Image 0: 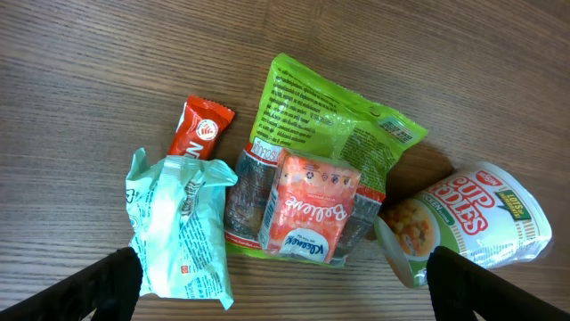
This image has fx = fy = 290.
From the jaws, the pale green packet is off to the left as seen in the photo.
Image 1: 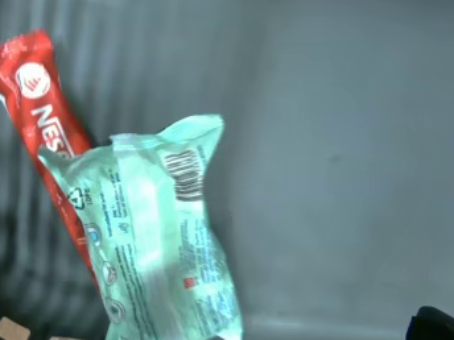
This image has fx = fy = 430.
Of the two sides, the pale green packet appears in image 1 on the left.
